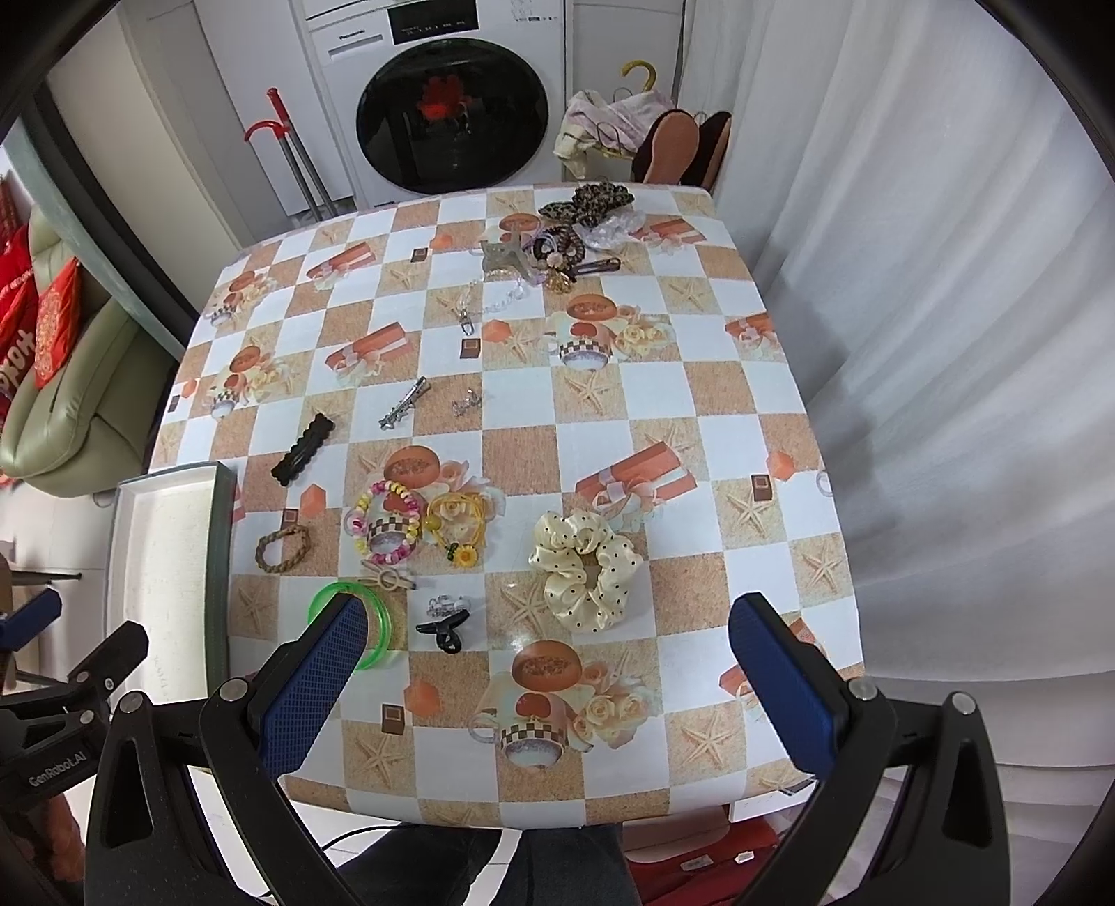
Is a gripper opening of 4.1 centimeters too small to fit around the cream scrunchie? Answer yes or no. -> yes
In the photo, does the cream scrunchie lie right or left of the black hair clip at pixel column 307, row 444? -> right
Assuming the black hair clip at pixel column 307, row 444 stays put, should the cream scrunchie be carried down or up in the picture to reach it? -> up
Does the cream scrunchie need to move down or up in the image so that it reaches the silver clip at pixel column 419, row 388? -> up
